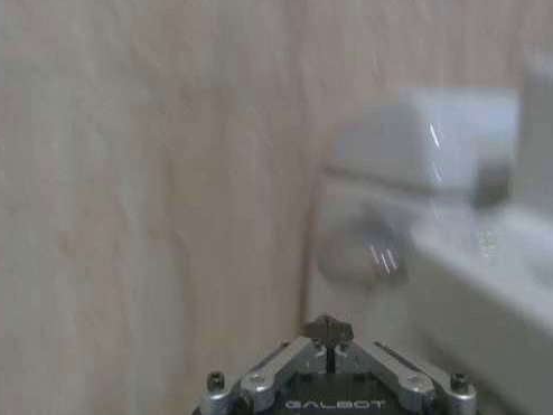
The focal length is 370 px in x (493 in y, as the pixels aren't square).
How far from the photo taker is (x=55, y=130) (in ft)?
0.975

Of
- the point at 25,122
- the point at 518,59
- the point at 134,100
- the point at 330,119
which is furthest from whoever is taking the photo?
the point at 518,59

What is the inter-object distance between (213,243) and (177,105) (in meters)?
0.100

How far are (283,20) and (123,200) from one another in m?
0.203

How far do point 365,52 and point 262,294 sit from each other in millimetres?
245

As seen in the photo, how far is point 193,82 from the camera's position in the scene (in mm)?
341

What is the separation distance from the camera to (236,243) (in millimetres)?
364

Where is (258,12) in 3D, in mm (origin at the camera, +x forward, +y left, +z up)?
(365, 17, 144)

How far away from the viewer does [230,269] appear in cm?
36.2

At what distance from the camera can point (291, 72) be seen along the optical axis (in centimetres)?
38.6

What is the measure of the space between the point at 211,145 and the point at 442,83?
0.338 metres

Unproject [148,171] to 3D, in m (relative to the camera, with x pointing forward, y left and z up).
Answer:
(0.328, 0.110, 0.023)

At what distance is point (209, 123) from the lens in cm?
35.0

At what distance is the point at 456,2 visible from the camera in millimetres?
499

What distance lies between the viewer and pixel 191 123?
1.125ft

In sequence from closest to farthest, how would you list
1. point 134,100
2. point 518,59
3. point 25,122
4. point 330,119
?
1. point 25,122
2. point 134,100
3. point 330,119
4. point 518,59

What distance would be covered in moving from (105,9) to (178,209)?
0.438 feet

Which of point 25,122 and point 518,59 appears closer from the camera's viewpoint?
point 25,122

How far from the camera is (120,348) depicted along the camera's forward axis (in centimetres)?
32.1

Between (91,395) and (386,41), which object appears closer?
(91,395)

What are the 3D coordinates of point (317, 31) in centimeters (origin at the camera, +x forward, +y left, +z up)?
(39.7, -4.5, 14.4)

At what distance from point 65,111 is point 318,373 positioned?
250 mm

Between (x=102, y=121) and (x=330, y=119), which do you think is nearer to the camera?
(x=102, y=121)
